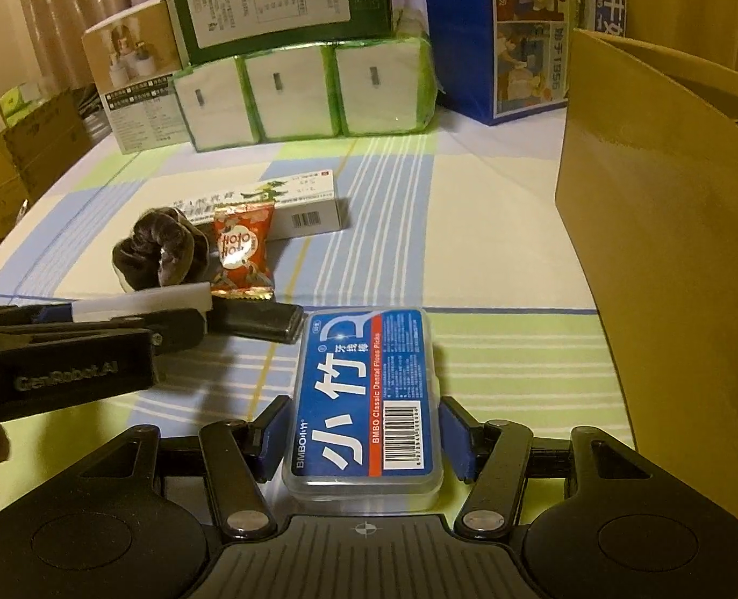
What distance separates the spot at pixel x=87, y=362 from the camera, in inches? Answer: Close to 3.9 in.
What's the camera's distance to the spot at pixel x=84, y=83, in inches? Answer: About 48.8 in from the camera.
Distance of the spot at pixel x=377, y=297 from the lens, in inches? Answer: It's 8.6 in away.
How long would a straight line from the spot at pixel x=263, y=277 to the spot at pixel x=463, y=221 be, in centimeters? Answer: 13.2 cm or so.
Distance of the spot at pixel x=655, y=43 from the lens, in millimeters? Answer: I'd estimate 398 mm.
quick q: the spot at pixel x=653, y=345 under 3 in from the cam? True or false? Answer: false
